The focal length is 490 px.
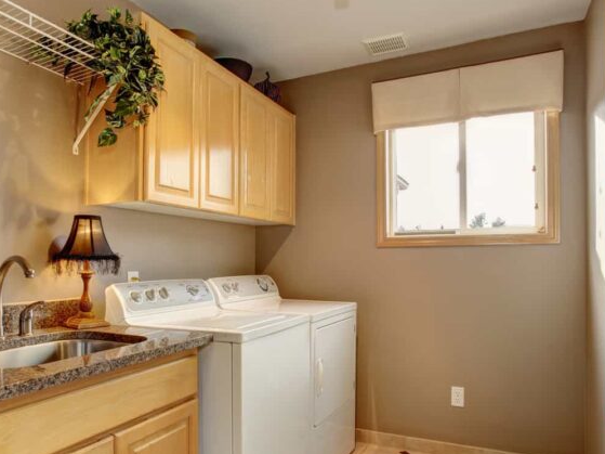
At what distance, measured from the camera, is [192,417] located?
1.64 m

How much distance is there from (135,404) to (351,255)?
6.68 ft

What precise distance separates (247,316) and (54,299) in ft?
2.73

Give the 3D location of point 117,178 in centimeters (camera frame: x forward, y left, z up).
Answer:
(198, 77, 20)

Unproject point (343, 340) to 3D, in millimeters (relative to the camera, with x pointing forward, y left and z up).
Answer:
(2823, -231, -658)

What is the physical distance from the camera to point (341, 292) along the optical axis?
3232 millimetres

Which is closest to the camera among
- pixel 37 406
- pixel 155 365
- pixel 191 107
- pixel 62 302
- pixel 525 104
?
pixel 37 406

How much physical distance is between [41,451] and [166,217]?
1.59 meters

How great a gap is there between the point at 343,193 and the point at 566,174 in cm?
123

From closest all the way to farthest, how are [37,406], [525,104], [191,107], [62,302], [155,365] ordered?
[37,406] → [155,365] → [62,302] → [191,107] → [525,104]

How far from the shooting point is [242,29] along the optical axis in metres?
2.71

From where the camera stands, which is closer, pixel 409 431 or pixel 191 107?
pixel 191 107

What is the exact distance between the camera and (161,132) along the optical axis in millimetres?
2037

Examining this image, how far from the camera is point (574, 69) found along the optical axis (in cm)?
283

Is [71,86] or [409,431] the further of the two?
[409,431]

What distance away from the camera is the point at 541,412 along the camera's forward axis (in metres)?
2.77

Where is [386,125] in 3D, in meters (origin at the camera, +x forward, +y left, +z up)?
(3.12, -0.51, 0.62)

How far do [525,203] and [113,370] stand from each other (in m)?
2.47

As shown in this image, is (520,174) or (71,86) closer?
(71,86)

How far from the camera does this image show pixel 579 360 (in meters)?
2.72

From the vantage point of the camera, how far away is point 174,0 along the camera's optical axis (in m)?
2.38

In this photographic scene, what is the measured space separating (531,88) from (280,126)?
142cm

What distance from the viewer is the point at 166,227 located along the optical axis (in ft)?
8.36
